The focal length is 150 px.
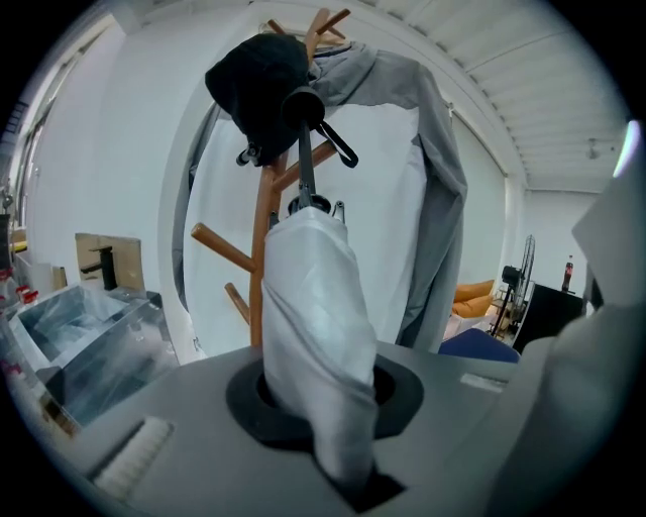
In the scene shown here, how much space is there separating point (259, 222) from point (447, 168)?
0.22 m

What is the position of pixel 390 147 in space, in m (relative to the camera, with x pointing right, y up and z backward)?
(0.092, 0.151, -0.173)

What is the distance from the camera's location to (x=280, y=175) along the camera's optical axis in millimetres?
177

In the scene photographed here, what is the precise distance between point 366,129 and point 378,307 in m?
0.26

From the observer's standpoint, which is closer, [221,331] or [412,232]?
[412,232]

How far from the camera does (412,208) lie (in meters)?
0.15

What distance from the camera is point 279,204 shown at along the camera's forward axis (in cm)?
19.6

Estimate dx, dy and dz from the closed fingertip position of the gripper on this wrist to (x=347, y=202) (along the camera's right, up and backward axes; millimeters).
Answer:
(25, 126, -81)

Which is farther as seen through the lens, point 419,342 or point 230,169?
point 230,169

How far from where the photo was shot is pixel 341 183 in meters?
0.19

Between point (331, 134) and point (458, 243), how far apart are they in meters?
0.20

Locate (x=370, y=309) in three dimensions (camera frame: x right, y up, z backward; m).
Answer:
(0.064, -0.070, -0.193)

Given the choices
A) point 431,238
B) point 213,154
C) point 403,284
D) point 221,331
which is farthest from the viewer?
point 221,331

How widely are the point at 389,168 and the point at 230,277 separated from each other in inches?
12.49

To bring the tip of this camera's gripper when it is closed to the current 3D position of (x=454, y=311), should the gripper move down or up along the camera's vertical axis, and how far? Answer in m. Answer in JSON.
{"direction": "down", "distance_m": 0.365}

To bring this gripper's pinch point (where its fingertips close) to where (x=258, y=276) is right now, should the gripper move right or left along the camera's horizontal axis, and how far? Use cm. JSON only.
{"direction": "left", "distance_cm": 9.5}

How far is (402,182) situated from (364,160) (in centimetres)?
6.0

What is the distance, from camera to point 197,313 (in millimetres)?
259

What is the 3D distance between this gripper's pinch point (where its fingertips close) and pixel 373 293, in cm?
9.9

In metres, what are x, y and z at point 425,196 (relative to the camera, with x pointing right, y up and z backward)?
(0.113, 0.068, -0.143)

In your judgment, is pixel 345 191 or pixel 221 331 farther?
pixel 221 331

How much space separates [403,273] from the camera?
0.572ft

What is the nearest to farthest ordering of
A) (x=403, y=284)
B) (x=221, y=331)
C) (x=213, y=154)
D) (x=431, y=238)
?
(x=431, y=238)
(x=403, y=284)
(x=213, y=154)
(x=221, y=331)

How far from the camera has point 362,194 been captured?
0.606 feet

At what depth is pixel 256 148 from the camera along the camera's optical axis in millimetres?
149

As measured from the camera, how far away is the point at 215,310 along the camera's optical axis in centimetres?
26.9

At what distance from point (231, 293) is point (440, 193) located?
336 millimetres
